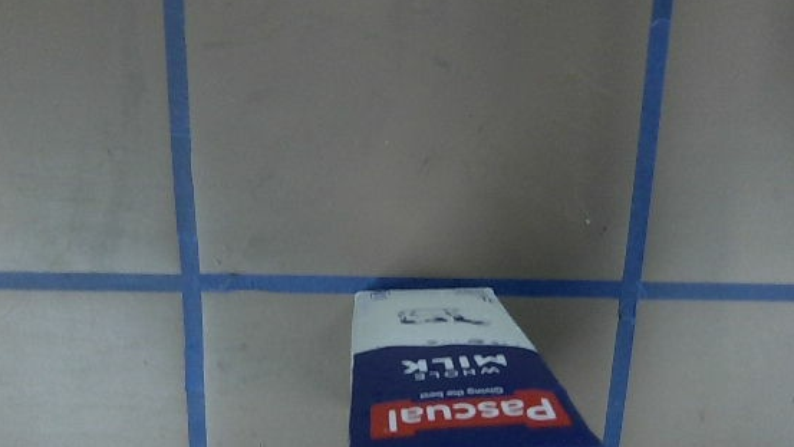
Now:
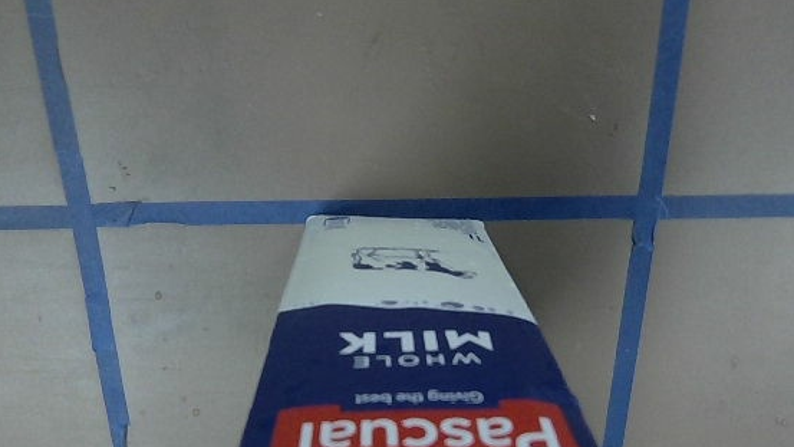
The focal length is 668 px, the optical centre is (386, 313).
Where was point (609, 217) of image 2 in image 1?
[600, 297]
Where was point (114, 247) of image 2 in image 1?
[212, 308]
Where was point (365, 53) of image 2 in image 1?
[418, 169]
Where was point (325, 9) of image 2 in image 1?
[390, 137]
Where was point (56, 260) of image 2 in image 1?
[166, 317]
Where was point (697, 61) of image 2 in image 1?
[664, 182]
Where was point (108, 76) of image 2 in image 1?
[224, 179]
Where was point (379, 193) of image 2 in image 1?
[423, 272]
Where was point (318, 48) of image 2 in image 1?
[383, 164]
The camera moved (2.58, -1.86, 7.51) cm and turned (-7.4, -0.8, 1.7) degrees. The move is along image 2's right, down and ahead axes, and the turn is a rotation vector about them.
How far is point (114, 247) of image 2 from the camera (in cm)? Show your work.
Match in image 1: (212, 308)
Lens distortion: small
With the camera's turn undone = (212, 308) rotated by (7.4, 0.8, -1.7) degrees = (219, 226)
Parallax in x = 219 - 114 = 105 px
Pixels from centre = 219 - 386 = -167 px
Depth = (focal length * move right - pixels from centre * move ahead) / parallax = (668 * 2.58 - (-167) * 7.51) / 105 = (1723.44 - (-1254.17)) / 105 = 2977.61 / 105 = 28.4 cm
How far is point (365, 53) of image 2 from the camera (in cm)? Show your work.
Match in image 1: (418, 169)
Lens distortion: small
With the camera's turn undone = (418, 169) rotated by (7.4, 0.8, -1.7) degrees = (423, 74)
Parallax in x = 423 - 365 = 58 px
Pixels from centre = 423 - 386 = 37 px
Depth = (focal length * move right - pixels from centre * move ahead) / parallax = (668 * 2.58 - 37 * 7.51) / 58 = (1723.44 - 277.87) / 58 = 1445.57 / 58 = 24.9 cm
